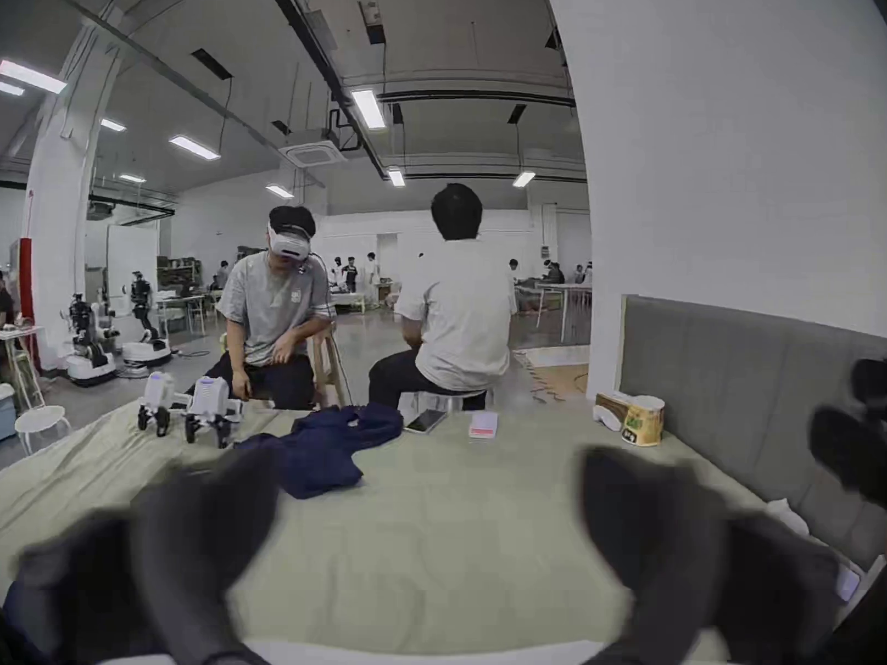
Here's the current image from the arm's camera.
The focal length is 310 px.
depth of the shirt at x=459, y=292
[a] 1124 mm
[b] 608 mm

[a]

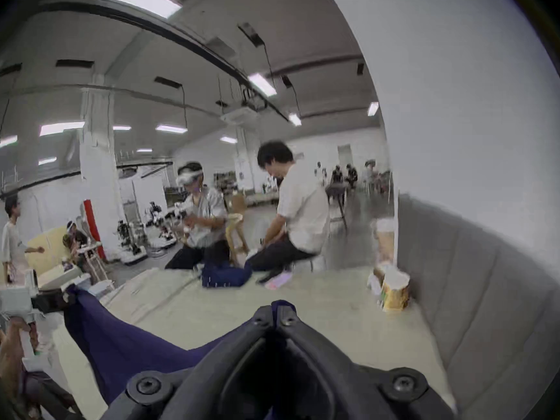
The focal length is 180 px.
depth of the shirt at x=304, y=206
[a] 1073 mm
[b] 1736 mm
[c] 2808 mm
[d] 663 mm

[a]

